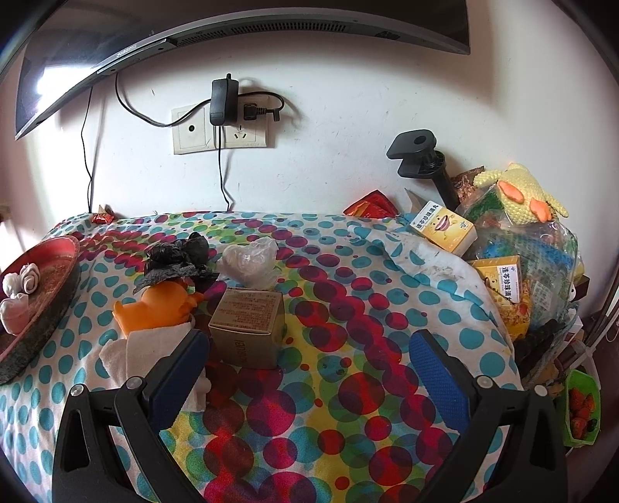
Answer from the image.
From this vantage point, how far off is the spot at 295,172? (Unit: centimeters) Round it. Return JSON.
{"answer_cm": 37}

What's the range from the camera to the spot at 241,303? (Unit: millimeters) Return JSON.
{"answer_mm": 162}

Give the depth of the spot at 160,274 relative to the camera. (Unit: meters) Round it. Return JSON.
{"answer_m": 0.17}

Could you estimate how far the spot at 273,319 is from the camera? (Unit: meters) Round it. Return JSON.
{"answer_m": 0.15}

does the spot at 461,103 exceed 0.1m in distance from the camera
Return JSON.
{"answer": true}

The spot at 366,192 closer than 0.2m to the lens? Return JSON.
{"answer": false}

